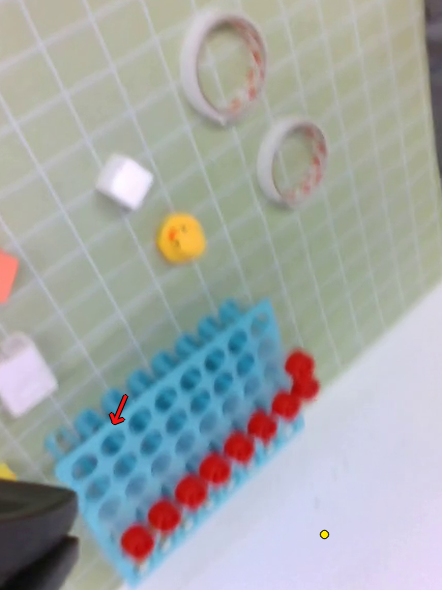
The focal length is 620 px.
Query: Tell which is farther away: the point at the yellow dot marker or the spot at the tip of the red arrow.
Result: the point at the yellow dot marker
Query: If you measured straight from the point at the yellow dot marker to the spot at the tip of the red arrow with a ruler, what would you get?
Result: About 30.2 cm.
